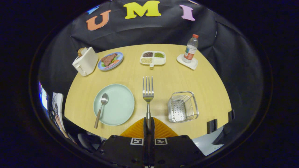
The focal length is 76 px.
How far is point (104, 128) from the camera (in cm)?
22.0
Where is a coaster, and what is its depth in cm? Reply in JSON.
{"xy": [187, 62], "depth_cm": 40.4}
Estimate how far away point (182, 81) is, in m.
0.35
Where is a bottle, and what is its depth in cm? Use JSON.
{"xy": [190, 49], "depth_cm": 31.8}
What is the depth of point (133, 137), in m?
0.07
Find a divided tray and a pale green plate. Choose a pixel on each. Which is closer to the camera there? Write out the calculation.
Divided tray: at (153, 57), depth ≈ 44.0 cm
Pale green plate: at (119, 105), depth ≈ 28.8 cm
Comparison: 28.8 < 44.0
Closer to the camera: pale green plate
